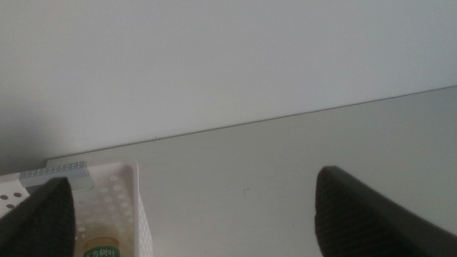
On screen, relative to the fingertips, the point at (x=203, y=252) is lower.
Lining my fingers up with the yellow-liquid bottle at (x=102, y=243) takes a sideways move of 4 in left.
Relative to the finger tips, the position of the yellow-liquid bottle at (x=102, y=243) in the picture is lower.
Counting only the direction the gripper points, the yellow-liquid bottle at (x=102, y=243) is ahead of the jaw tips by 11 in.
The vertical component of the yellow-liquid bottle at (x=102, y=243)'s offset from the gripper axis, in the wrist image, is 10 in down.
